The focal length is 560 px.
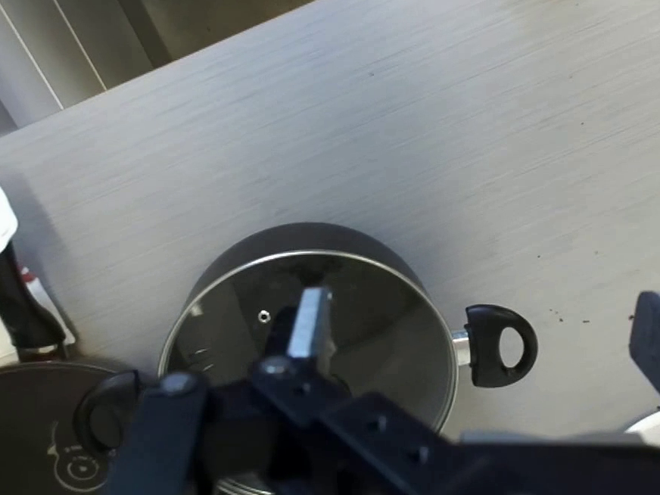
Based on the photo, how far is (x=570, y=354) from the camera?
0.625 m

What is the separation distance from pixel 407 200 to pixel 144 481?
47.9cm

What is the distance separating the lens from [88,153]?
51.1 centimetres

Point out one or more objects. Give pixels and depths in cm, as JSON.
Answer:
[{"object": "lid", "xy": [390, 331], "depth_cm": 48.4}]

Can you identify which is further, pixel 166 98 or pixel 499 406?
pixel 499 406

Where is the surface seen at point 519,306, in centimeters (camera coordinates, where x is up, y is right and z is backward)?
(-6.6, 20.9, -59.8)

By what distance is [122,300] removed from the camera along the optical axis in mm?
559

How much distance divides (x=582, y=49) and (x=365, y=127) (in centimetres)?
21.9

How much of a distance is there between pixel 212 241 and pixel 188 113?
0.120 m

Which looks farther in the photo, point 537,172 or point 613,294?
point 613,294

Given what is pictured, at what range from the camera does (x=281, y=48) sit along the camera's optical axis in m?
0.496

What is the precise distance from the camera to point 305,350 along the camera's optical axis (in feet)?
0.413

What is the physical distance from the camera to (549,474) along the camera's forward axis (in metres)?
0.087

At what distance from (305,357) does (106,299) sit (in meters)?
0.482

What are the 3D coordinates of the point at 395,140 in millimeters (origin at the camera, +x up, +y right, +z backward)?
(103, 63, -528)

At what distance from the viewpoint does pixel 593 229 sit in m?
0.572

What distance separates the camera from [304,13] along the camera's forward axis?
1.599ft
